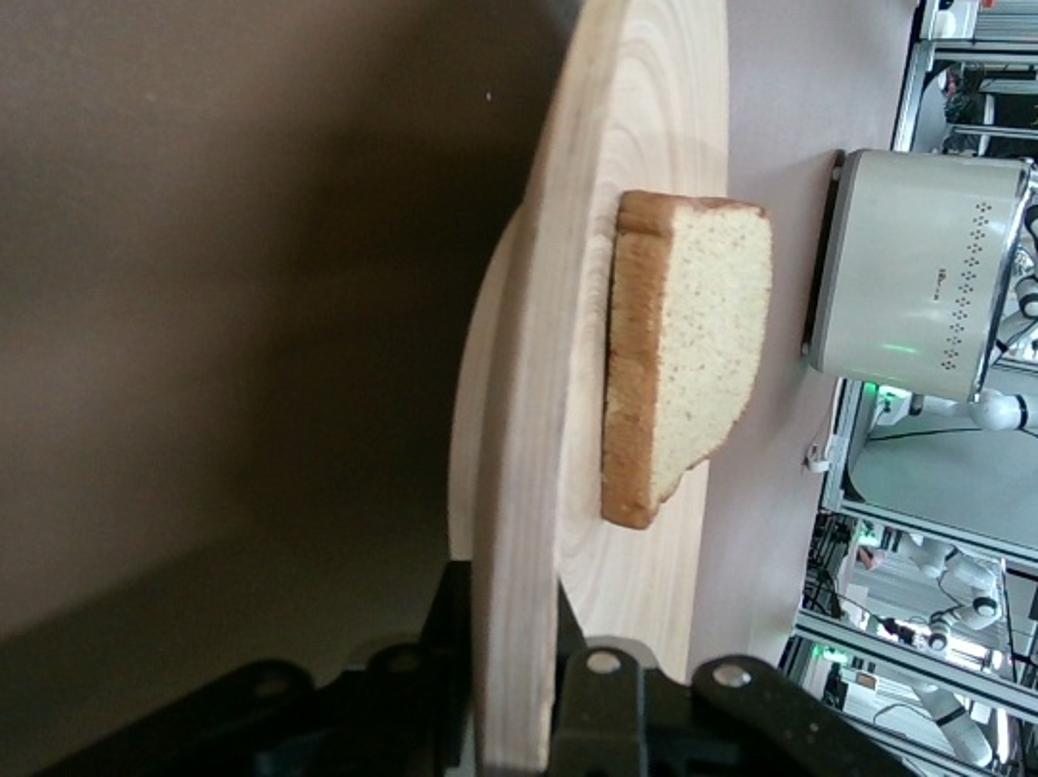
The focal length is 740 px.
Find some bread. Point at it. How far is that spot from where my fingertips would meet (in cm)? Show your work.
Where the fingertips would meet: at (507, 606), depth: about 16.4 cm
Bread: at (694, 259), depth: about 23.7 cm
Forward = object depth - fingertip depth = 23.7 - 16.4 = 7.3 cm
Right of the fingertips: about 5.5 cm
Down from the fingertips: about -8.3 cm
Total distance = sqrt(forward^2 + right^2 + down^2) = sqrt(7.3^2 + 5.5^2 + (-8.3)^2) = 12.3 cm
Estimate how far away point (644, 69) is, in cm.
21.9
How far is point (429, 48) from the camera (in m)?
0.182
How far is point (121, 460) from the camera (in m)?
0.130
